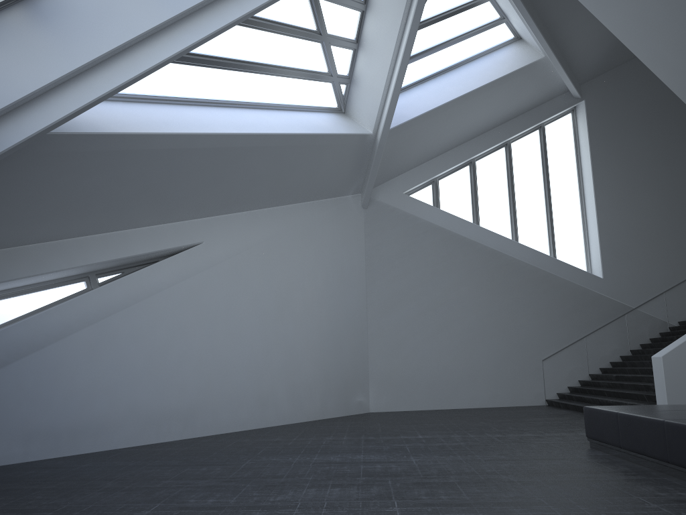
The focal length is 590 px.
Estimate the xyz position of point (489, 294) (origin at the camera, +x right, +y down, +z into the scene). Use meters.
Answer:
(4.25, 1.06, 17.23)

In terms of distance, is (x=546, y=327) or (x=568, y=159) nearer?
(x=546, y=327)

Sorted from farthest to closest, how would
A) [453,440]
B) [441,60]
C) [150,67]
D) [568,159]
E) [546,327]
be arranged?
[568,159] → [546,327] → [441,60] → [453,440] → [150,67]

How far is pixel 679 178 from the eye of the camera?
19.7 metres

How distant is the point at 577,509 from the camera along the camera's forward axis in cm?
488

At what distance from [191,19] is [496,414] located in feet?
35.6

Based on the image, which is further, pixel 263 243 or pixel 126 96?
pixel 263 243

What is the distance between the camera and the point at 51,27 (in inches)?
293

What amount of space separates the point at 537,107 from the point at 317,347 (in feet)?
35.2

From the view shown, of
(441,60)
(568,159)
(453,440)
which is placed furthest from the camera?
(568,159)

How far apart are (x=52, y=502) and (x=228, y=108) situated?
8.15 metres

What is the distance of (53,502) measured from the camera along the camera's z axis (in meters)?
5.59

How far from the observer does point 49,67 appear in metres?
7.40

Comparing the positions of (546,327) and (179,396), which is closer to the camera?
(179,396)

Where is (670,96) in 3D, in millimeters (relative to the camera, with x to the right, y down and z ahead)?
(11167, -5486, 20230)

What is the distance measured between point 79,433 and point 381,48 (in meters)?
9.95

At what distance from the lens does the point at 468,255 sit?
56.7ft

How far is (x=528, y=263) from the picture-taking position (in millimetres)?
17729

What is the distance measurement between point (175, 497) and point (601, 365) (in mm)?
15222

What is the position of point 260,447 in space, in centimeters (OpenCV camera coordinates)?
(-127, 294, 919)

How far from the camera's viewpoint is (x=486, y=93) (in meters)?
16.7

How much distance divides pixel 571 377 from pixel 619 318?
8.26 ft

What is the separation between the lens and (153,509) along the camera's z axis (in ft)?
17.2
